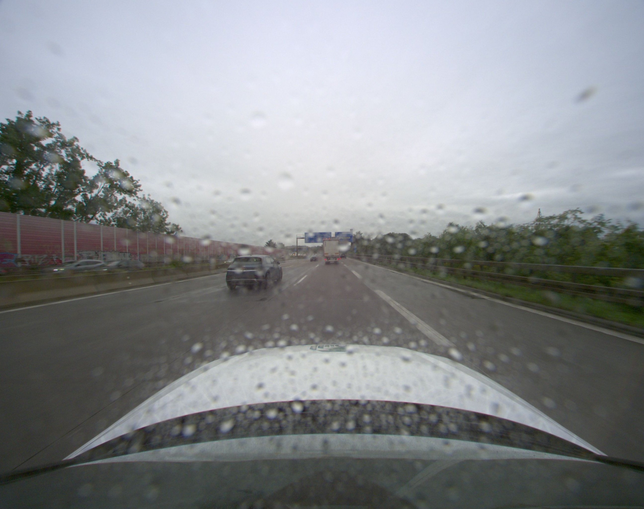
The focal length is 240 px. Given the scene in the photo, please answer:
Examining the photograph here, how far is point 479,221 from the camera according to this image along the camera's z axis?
3139 cm

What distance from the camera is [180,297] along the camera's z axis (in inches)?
355

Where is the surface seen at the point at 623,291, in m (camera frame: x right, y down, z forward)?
(6.27, 0.79, 5.08)

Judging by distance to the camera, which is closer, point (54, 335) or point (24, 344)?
point (24, 344)

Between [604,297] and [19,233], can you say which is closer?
[604,297]

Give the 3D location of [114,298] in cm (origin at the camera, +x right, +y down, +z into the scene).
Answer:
(-838, 176, 951)

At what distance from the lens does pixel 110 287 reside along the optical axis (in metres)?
11.7

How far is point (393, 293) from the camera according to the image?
9.23 meters

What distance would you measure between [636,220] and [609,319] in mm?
8963

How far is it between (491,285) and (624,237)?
5.83 metres

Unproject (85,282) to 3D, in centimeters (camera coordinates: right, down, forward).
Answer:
(-1065, 127, 1065)

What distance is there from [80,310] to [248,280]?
490 centimetres

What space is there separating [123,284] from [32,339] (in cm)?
908

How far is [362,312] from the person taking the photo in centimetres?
628

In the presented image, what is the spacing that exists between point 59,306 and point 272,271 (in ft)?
24.5

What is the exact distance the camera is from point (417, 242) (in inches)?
1174

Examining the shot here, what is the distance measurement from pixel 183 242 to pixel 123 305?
159 feet

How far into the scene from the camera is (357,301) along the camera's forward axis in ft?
25.4

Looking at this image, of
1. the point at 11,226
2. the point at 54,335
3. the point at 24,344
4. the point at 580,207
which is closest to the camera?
the point at 24,344

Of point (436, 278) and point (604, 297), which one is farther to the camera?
point (436, 278)

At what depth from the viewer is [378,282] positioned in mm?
13236

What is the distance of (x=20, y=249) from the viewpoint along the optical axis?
78.0ft

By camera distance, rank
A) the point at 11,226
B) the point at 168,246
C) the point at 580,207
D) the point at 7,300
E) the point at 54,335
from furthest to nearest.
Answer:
the point at 168,246
the point at 11,226
the point at 580,207
the point at 7,300
the point at 54,335
